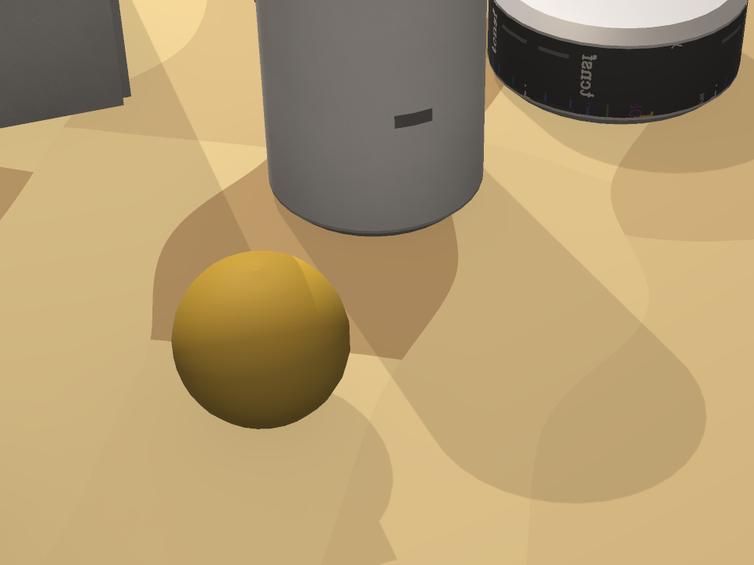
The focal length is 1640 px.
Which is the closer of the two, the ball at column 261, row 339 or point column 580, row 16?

the ball at column 261, row 339

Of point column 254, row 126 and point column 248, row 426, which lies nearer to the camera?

point column 248, row 426

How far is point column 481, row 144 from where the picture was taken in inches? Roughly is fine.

19 in

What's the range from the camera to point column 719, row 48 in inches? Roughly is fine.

21 in

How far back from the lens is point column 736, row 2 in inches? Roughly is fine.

21 in

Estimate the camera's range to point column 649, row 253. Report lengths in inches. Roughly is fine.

19 in

